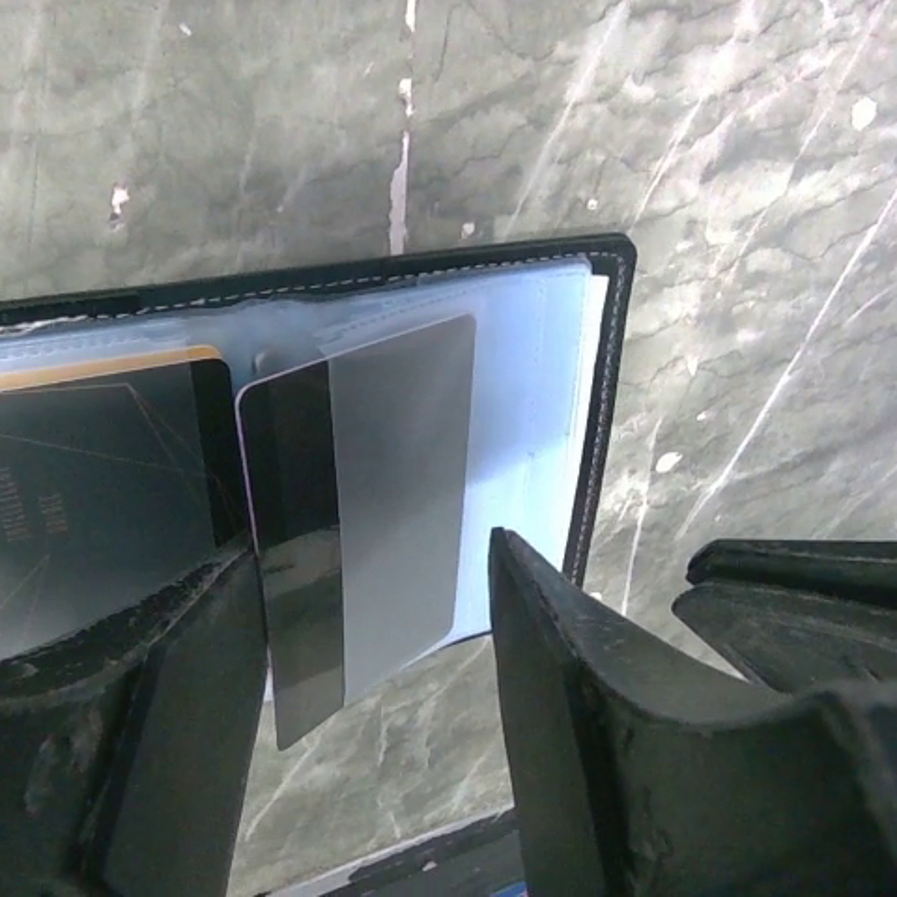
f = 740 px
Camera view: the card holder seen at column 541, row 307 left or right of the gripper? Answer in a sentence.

The card holder seen at column 541, row 307 is positioned to the gripper's right.

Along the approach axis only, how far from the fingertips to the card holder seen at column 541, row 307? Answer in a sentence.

Counting only the direction the gripper points, the card holder seen at column 541, row 307 is ahead of the jaw tips by 0.039 m.

